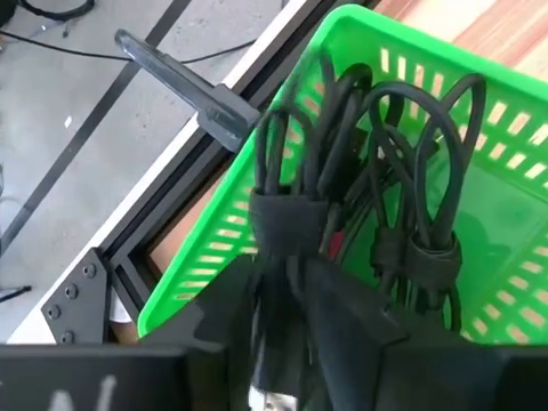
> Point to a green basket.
(520,148)
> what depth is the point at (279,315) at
10.1 cm.
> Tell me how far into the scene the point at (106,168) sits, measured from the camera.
138.9 cm.
